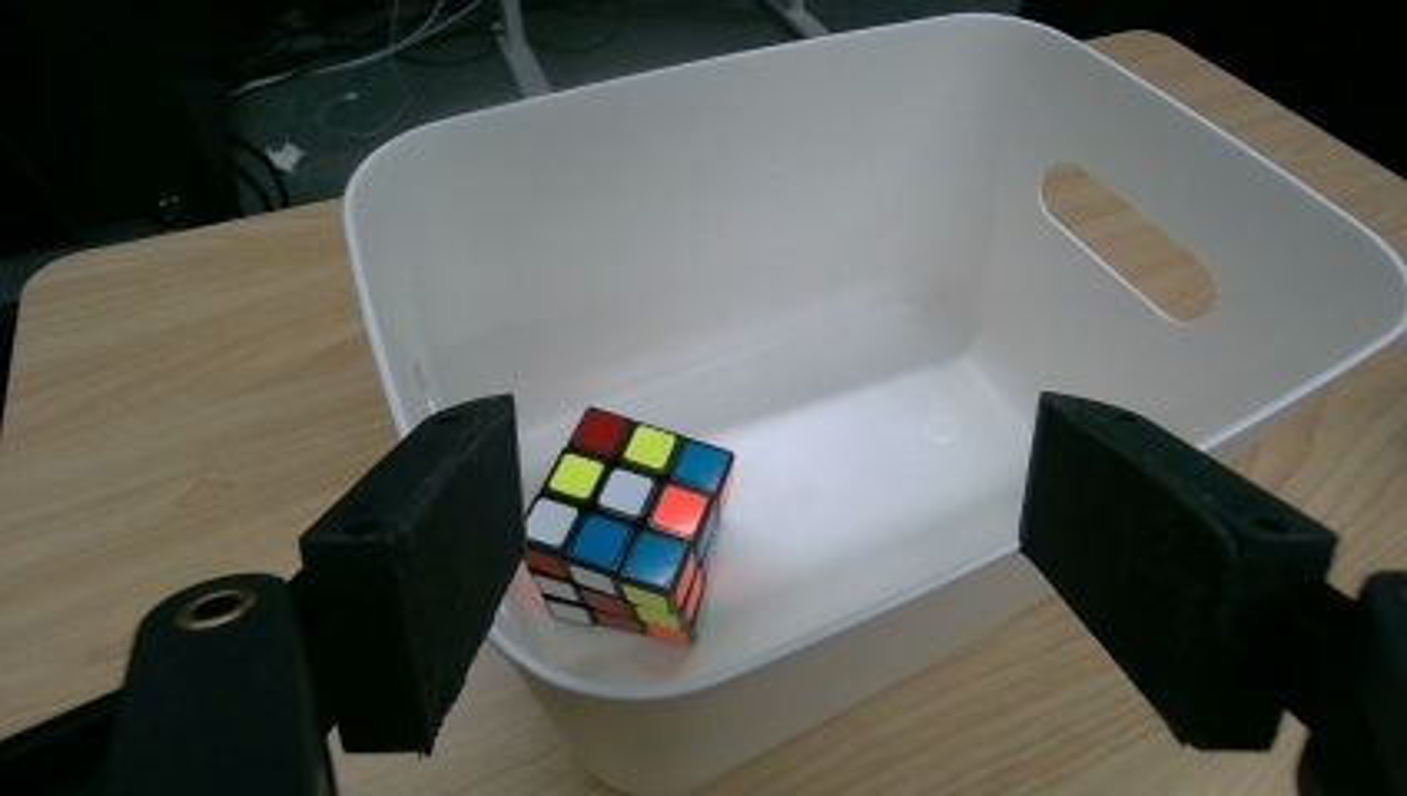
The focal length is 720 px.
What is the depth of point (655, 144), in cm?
25.7
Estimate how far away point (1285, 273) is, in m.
0.225
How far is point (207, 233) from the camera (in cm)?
39.7
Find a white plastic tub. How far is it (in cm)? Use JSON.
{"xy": [741, 250], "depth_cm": 31.4}
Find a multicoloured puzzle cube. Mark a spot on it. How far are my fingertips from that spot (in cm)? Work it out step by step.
Where the fingertips would meet: pixel (765, 446), depth: about 11.4 cm
Multicoloured puzzle cube: pixel (632, 495), depth: about 23.8 cm
Forward = object depth - fingertip depth = 23.8 - 11.4 = 12.4 cm
Right of the fingertips: about -3.3 cm
Down from the fingertips: about 2.4 cm
Distance = sqrt(forward^2 + right^2 + down^2) = sqrt(12.4^2 + (-3.3)^2 + 2.4^2) = 13.1 cm
